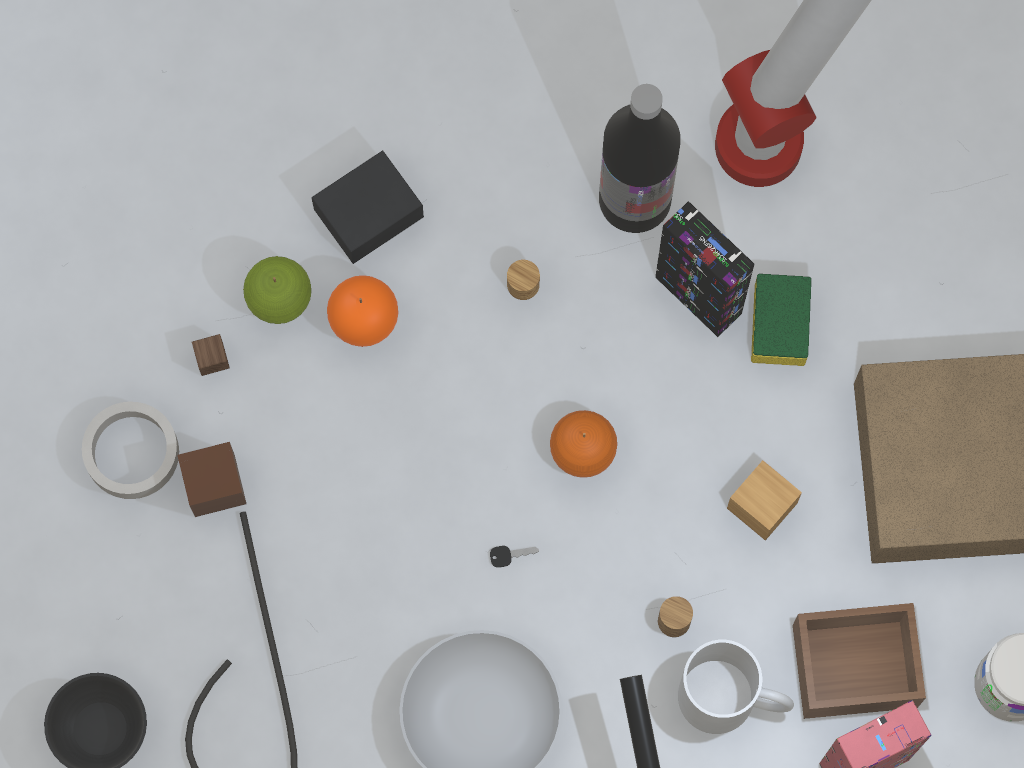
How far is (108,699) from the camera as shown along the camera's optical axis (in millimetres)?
3042

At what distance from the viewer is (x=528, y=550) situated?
10.115 ft

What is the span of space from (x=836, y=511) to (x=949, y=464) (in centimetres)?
13.4

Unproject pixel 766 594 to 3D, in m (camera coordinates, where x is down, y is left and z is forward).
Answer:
(0.212, -0.256, 3.074)

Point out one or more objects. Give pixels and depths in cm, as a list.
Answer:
- bin (858,660): 305.4 cm
- cube (211,479): 305.0 cm

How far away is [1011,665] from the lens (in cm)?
295.4

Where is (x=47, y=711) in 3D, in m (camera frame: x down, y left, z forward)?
(0.323, 0.458, 3.007)

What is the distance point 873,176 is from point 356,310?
0.563 m

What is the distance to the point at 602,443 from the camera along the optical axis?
3.054 metres

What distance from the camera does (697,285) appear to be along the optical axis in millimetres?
3054

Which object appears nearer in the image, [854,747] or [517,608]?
[854,747]

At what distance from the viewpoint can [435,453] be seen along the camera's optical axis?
3112mm

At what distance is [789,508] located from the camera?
120.38 inches

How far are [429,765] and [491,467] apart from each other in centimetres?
31.5

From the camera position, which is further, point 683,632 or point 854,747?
point 683,632

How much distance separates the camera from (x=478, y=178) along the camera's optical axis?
318.7cm

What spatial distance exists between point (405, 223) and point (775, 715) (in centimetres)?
63.1
